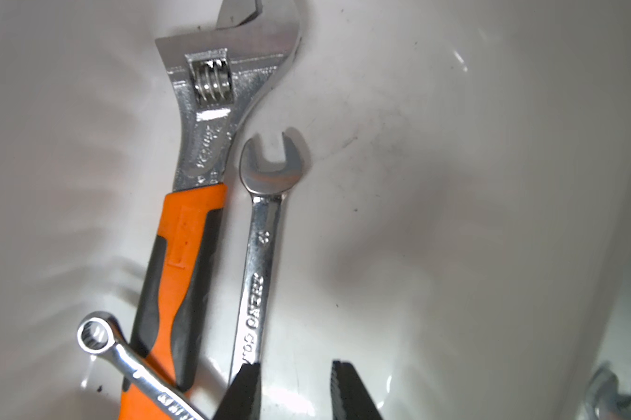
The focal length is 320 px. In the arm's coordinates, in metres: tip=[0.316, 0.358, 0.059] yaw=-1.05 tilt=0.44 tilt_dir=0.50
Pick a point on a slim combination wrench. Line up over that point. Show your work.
Slim combination wrench: at (258, 270)
Going straight down, the gripper lands at: (292, 321)
Gap right in the picture ≈ -0.015 m
Gap up in the picture ≈ 0.021 m
Picture right, in the arm's axes = (cos(yaw), sin(yaw)) = (cos(-1.05), sin(-1.05)) = (0.498, -0.867)
Picture up, in the arm's axes = (-sin(yaw), cos(yaw)) = (0.867, 0.498)
Move = gap right * picture right + gap up * picture up = -0.015 * (0.498, -0.867) + 0.021 * (0.867, 0.498) = (0.011, 0.023) m
Target = tip + move = (0.316, 0.358) + (0.011, 0.023) = (0.327, 0.381) m
Distance to move = sqrt(0.011^2 + 0.023^2) = 0.025 m
Already lined up (within 0.02 m)? 0.025 >= 0.02, so no
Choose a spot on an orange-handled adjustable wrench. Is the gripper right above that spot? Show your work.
Orange-handled adjustable wrench: at (202, 153)
Going straight down, the gripper lands at: (292, 321)
Gap right in the picture ≈ -0.037 m
Gap up in the picture ≈ 0.066 m
Picture right, in the arm's axes = (cos(yaw), sin(yaw)) = (cos(-1.05), sin(-1.05)) = (0.498, -0.867)
Picture up, in the arm's axes = (-sin(yaw), cos(yaw)) = (0.867, 0.498)
Move = gap right * picture right + gap up * picture up = -0.037 * (0.498, -0.867) + 0.066 * (0.867, 0.498) = (0.039, 0.065) m
Target = tip + move = (0.316, 0.358) + (0.039, 0.065) = (0.355, 0.423) m
Distance to move = sqrt(0.039^2 + 0.065^2) = 0.076 m
Lined up (within 0.02 m)? 0.076 >= 0.02, so no
